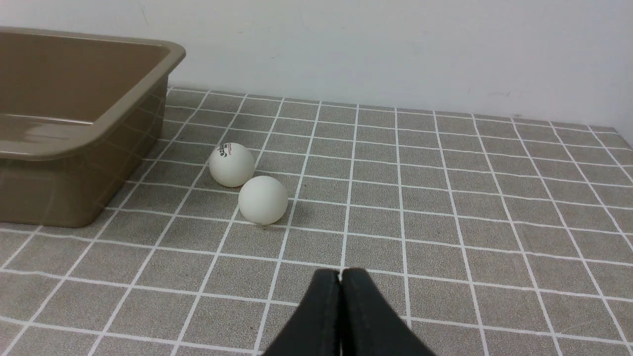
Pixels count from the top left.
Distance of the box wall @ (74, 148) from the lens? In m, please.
0.295 meters.
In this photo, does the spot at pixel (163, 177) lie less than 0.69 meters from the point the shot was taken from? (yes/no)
Yes.
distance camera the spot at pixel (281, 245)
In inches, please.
14.3 inches.
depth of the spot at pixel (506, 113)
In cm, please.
58.3 centimeters.
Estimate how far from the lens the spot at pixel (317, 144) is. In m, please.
0.502 meters.
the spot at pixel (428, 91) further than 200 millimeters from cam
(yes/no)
Yes.
